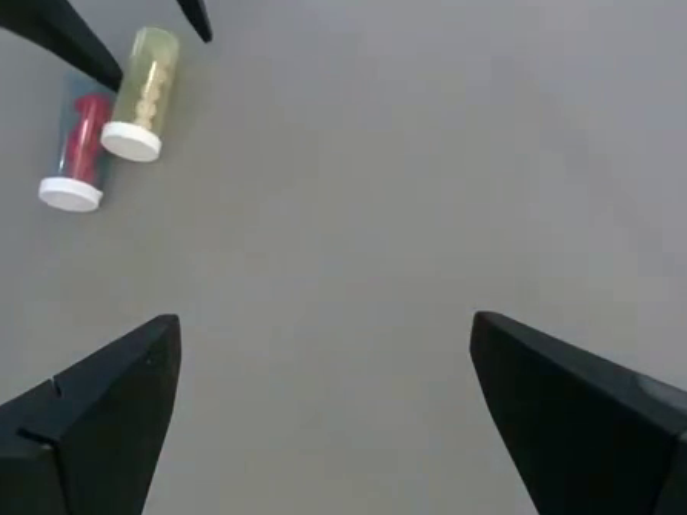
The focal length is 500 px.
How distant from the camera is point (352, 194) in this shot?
21.7 centimetres

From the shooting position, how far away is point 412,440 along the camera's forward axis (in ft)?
0.61

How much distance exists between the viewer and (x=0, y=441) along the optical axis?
0.05m

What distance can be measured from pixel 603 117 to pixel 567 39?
0.04m

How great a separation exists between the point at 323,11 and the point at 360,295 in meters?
0.14

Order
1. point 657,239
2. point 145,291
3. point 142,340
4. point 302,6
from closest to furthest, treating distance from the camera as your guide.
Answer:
point 142,340
point 657,239
point 145,291
point 302,6

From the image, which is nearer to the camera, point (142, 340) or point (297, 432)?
point (142, 340)

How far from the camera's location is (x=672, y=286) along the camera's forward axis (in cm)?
18.8

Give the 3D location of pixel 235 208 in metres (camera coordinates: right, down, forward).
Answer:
(-0.049, -0.022, 0.224)

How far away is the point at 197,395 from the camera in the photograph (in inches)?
8.02

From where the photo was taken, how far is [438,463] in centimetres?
18.4

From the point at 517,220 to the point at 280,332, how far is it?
10.4 cm

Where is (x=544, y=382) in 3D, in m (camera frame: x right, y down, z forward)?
(0.033, 0.021, 0.087)

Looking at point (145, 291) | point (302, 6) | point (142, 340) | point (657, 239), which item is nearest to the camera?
point (142, 340)

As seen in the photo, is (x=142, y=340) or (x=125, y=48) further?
(x=125, y=48)

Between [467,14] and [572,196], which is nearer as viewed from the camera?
[572,196]

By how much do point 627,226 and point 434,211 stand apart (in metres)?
0.07

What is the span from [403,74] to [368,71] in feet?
0.05

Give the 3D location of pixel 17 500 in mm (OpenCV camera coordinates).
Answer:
(-34, 25, 48)

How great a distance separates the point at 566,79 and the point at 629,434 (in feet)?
0.60

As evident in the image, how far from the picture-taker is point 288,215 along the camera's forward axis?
0.22m

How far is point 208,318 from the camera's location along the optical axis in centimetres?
21.2

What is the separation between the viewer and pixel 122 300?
220 millimetres
